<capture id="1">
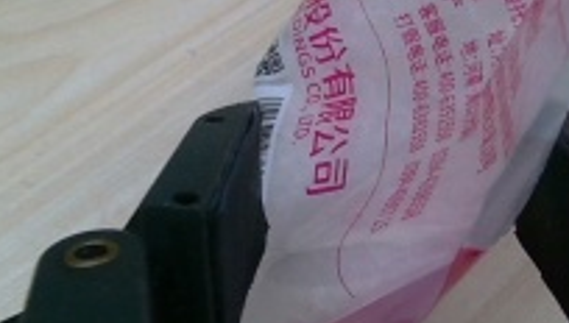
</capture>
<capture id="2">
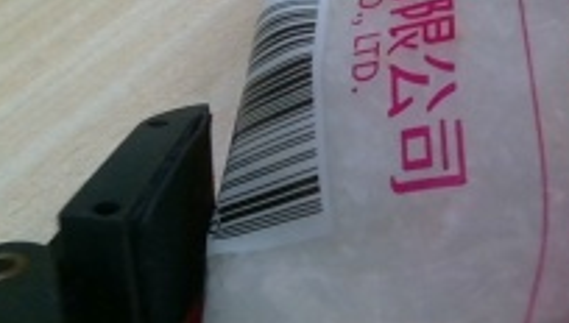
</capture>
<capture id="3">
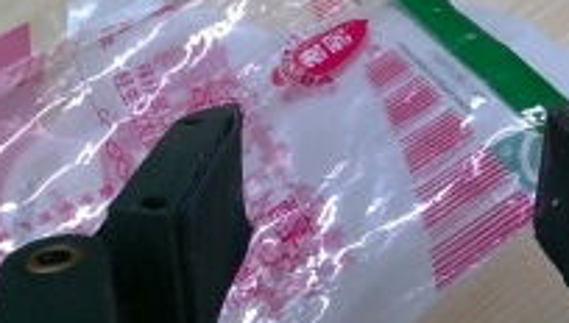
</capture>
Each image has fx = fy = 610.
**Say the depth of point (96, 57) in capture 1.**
18.9 centimetres.

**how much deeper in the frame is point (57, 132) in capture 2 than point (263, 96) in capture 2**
2.6 centimetres.

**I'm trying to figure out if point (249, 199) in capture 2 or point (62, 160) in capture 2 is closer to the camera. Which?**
Point (249, 199) in capture 2.

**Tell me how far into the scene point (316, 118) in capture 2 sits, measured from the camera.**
8.2 centimetres.

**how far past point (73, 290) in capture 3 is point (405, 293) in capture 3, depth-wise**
5.2 centimetres.

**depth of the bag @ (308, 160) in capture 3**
14.7 centimetres.

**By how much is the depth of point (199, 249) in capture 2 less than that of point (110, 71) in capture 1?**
9.6 centimetres.

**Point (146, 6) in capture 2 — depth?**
13.3 centimetres.

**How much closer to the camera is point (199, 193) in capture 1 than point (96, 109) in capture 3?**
8.5 centimetres.

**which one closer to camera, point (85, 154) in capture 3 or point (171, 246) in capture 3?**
Point (171, 246) in capture 3.

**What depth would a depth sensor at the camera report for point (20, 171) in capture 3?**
15.8 centimetres.

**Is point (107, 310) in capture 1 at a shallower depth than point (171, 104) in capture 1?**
Yes.

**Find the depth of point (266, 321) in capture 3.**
13.0 centimetres.

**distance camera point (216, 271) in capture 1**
7.7 centimetres.

